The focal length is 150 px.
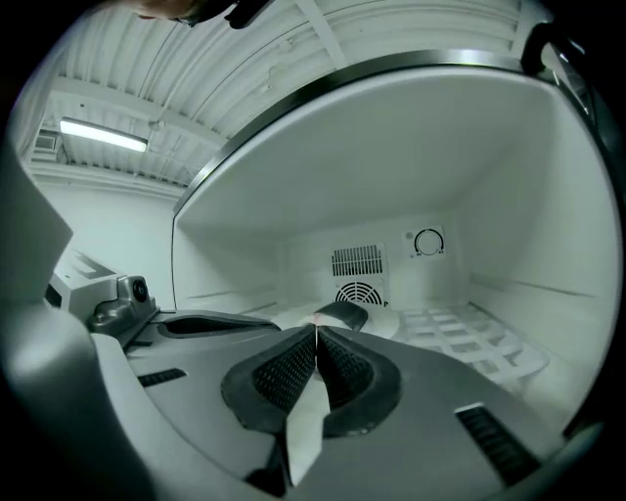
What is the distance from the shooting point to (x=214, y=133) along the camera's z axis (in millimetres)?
1648

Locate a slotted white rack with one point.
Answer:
(464, 337)

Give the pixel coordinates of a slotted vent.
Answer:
(356,259)

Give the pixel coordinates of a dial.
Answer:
(427, 244)

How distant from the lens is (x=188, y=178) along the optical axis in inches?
97.81

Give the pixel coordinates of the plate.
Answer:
[388, 325]

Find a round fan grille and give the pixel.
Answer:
[358, 295]
